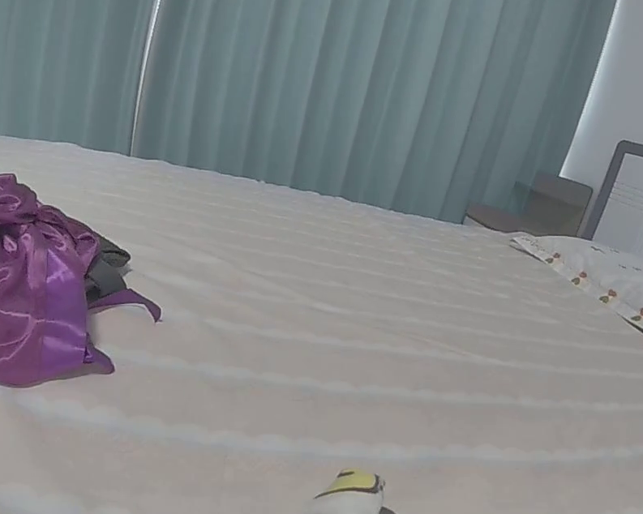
How far into the scene is the point at <626, 247>, counting from the camera? Round it.
Answer:
About 1.2 metres from the camera.
Estimate, in the real 3D scene, the distance from the point at <626, 247> to the point at <367, 338>. Round it.
Answer:
roughly 1.2 metres
How far back from the lens is the point at <367, 338>? Round it.
Answer:
0.4 metres.
For this image, determine the depth of the point at <205, 153>. Round it.
Answer:
I'd say 1.4 metres.
Range to the point at <558, 83>? Round it.
Answer:
1.5 metres or so.
Which one's further back, the point at <633, 134> or the point at <512, 197>?
Answer:
Farther: the point at <512, 197>
Estimate depth: the point at <490, 100>. Round it.
Answer:
Estimated at 1.5 metres.
